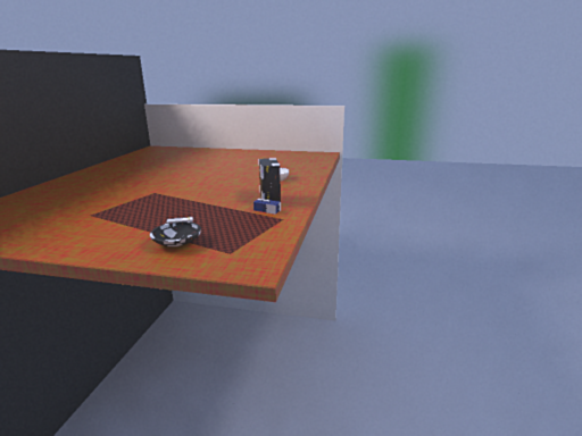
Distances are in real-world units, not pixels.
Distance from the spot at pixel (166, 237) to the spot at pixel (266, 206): 251 millimeters
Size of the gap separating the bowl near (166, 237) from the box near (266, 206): 179 millimeters
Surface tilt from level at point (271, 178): 90°
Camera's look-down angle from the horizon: 22°
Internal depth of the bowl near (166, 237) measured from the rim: 22 millimeters
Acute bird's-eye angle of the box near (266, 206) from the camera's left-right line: 26°
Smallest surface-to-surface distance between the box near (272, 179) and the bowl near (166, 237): 213 millimeters
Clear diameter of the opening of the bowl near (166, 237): 90 millimeters
